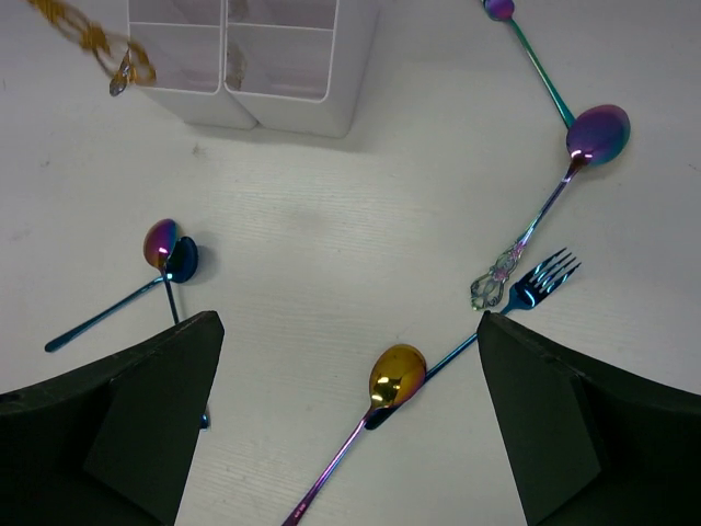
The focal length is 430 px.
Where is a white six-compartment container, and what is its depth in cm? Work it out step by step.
Position in the image: (278, 65)
Opposite edges: (156, 68), (364, 68)
Apparent size = 364 - 156 = 208 px
True size: about 19.7 cm
Distance from the camera = focal length * true size / apparent size = 430 * 19.7 / 208 = 40.7 cm
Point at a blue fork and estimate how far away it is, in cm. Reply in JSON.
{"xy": [541, 282], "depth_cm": 33.9}
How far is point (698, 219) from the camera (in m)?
0.321
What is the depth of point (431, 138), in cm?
38.1
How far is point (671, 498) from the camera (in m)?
0.061
